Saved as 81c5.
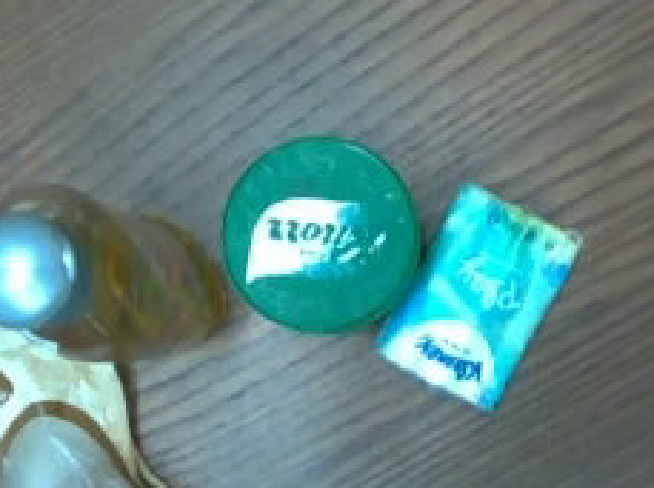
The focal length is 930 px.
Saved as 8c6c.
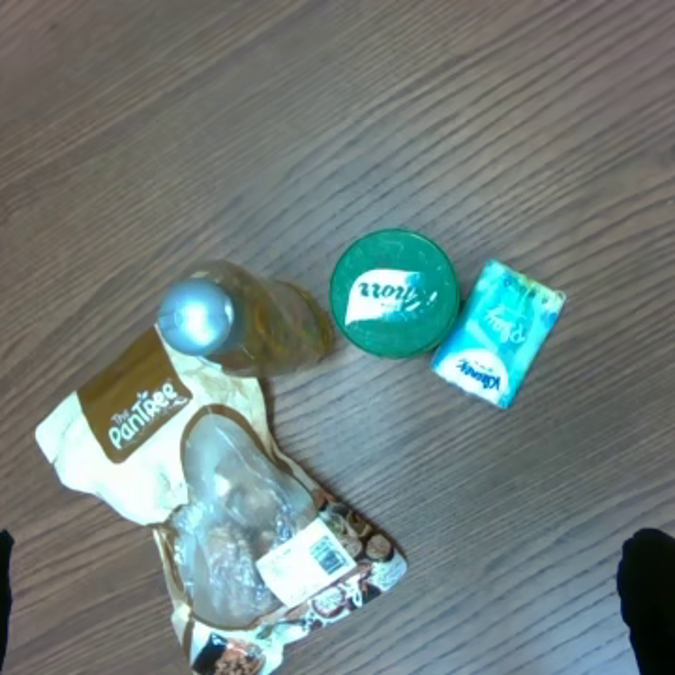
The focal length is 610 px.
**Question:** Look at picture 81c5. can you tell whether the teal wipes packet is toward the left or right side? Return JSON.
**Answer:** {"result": "right"}

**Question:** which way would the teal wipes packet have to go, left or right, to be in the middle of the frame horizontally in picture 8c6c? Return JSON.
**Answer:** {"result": "left"}

